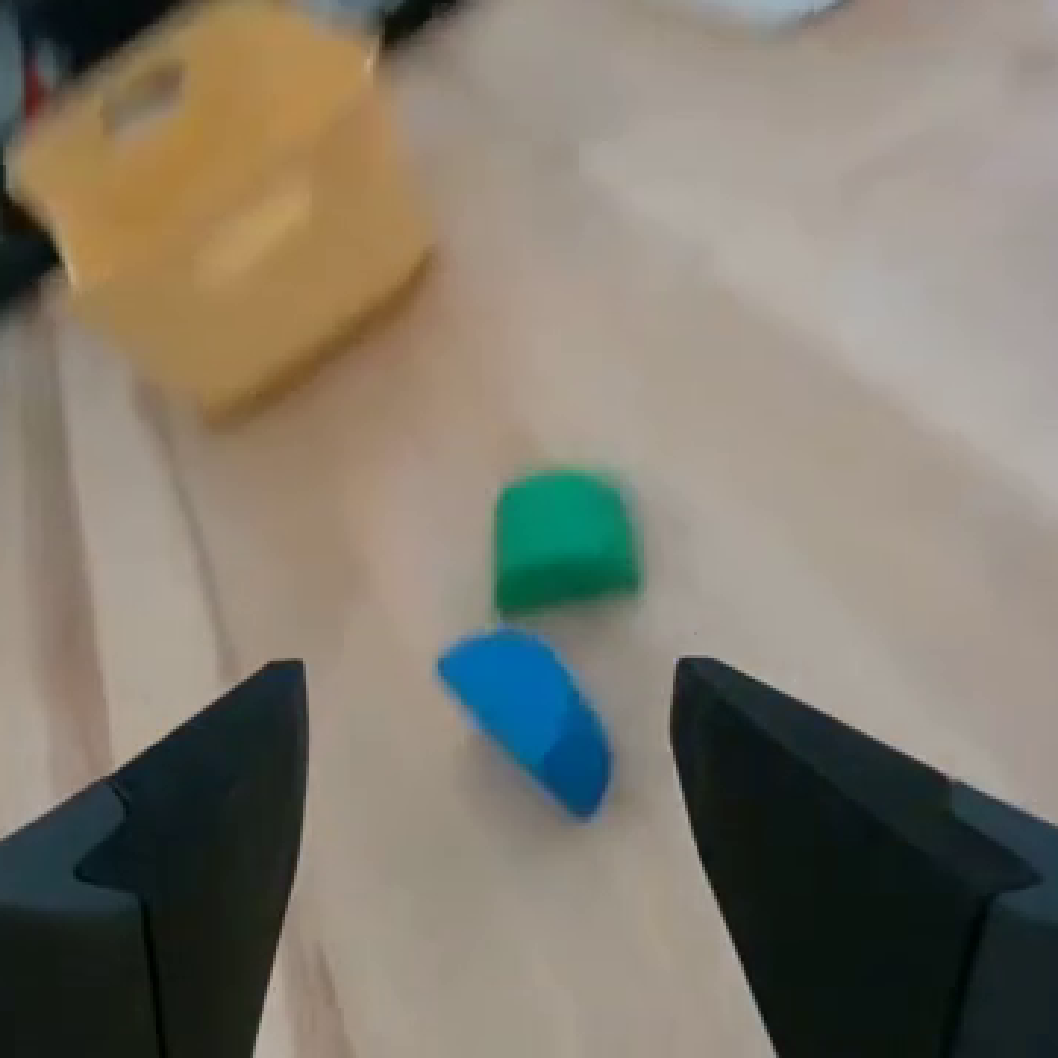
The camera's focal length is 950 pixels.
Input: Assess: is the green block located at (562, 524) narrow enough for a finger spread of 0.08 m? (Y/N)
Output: Y
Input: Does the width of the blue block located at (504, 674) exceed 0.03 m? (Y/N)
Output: N
